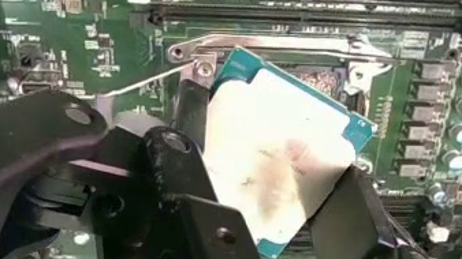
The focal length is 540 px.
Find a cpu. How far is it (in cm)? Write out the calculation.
Position in the image: (275, 161)
Edges: (206, 119), (326, 195)
Apparent size = sqrt((326 - 206)^2 + (195 - 119)^2) = 142 px
True size: about 3.8 cm
Depth = focal length * true size / apparent size = 540 * 3.8 / 142 = 14.5 cm
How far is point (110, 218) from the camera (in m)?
0.107
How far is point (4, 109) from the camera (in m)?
0.096
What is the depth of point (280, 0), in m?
0.233
